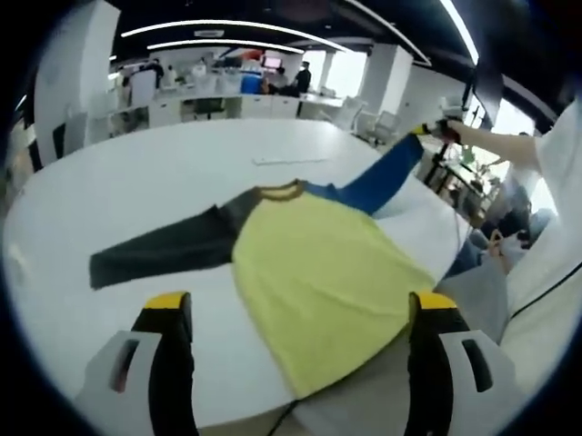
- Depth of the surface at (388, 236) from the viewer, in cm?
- about 44.4 centimeters
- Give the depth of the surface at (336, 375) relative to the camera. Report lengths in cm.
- about 18.9 centimeters
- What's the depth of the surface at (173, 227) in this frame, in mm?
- about 327 millimeters
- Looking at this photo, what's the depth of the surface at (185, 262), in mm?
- about 279 millimeters
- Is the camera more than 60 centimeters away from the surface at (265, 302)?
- no
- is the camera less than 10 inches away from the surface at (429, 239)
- no
